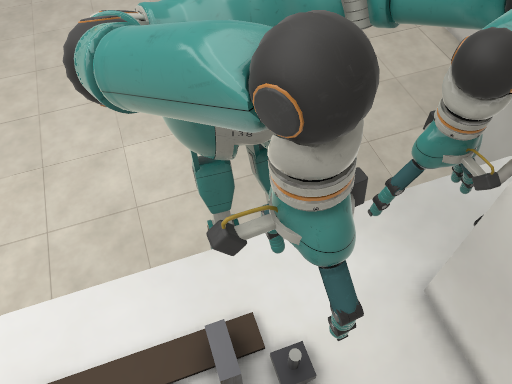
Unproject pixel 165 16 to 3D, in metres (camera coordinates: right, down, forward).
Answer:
(-0.159, -0.308, 0.731)

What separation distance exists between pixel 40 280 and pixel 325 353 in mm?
1468

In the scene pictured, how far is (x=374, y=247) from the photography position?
2.516 feet

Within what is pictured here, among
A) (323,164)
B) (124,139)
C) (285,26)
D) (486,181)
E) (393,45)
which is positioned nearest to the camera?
(285,26)

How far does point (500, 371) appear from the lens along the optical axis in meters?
0.58

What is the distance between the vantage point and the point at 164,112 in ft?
1.01

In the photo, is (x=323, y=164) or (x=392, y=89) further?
(x=392, y=89)

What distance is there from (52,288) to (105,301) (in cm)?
116.6

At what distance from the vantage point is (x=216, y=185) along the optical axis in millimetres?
1225

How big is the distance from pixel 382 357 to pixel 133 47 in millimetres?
582

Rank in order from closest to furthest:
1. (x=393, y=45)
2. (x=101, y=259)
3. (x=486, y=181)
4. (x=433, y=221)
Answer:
(x=486, y=181)
(x=433, y=221)
(x=101, y=259)
(x=393, y=45)

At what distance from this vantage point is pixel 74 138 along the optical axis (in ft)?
7.20

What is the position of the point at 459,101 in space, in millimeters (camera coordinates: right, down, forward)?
(224, -100, 460)

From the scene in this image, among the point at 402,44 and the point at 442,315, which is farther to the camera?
the point at 402,44

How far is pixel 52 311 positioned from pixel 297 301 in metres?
0.41

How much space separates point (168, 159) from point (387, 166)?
109.3 cm

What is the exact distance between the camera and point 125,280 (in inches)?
28.91

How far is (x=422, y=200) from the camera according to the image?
2.713ft

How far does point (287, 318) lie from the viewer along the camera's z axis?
691 mm

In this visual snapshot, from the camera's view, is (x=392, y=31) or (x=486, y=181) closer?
(x=486, y=181)

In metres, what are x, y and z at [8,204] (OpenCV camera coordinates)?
(-1.159, 0.059, 1.952)

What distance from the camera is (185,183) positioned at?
201.3cm

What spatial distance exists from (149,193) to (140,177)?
4.45 inches
